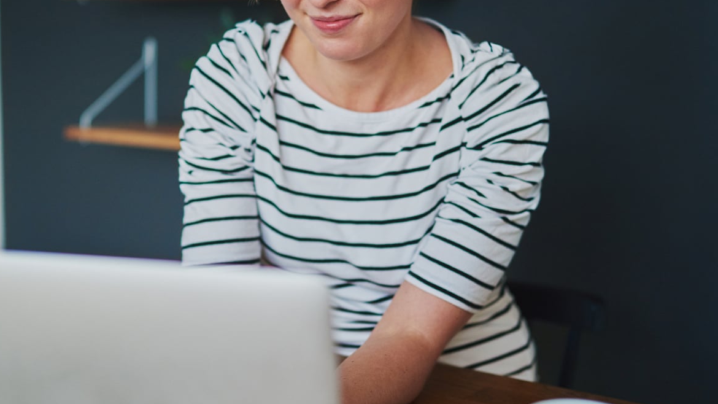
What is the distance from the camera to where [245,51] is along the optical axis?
4.56ft

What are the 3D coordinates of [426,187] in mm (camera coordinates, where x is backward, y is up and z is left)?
(-1318, 21, -98)

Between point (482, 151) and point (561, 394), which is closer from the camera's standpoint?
point (561, 394)

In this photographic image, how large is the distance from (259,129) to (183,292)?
85 cm

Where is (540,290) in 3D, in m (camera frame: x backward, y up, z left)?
(-1.43, -0.14, -0.29)

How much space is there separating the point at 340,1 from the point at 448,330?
46cm

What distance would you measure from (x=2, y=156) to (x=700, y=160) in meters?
2.49

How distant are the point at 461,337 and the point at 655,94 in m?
0.81

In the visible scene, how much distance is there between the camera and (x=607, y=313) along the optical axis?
6.69ft

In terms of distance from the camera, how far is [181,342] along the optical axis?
539 millimetres

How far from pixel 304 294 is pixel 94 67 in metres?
2.65

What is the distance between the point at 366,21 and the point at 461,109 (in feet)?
0.62

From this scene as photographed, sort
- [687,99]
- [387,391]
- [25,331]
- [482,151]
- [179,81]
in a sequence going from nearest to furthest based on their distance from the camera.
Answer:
[25,331] → [387,391] → [482,151] → [687,99] → [179,81]

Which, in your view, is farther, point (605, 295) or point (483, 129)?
point (605, 295)

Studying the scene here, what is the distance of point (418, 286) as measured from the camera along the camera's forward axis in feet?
3.72

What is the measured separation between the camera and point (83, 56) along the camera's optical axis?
299 centimetres

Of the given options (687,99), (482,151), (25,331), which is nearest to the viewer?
(25,331)

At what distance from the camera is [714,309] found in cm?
189

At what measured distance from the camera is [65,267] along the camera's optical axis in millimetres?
540

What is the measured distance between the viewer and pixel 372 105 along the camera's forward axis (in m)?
1.36

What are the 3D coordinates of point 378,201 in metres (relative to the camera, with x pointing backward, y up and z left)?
(-1.33, 0.00, -0.03)

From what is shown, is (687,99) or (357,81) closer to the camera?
(357,81)

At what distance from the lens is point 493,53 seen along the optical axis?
52.2 inches
